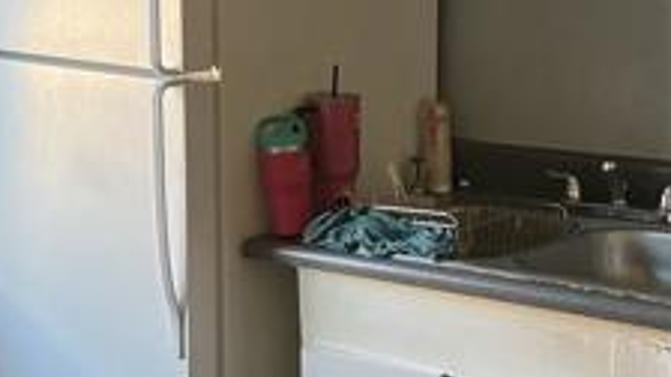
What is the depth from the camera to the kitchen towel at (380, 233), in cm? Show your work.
Edges: (307, 228), (458, 241)
Actual size across the line of sight ≈ 26.3 cm
Size in pixels = √((458 − 307)² + (241 − 228)²) = 152 px
Focal length ≈ 1550 px
Distance from the camera = focal length × actual size / size in pixels = 1550 × 26.3 / 152 = 268.2 cm
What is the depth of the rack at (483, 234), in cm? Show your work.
Edges: (374, 214), (567, 215)
Actual size across the line of sight ≈ 35.1 cm
Size in pixels = √((567 − 374)² + (215 − 214)²) = 193 px
Distance from the camera = focal length × actual size / size in pixels = 1550 × 35.1 / 193 = 281.9 cm
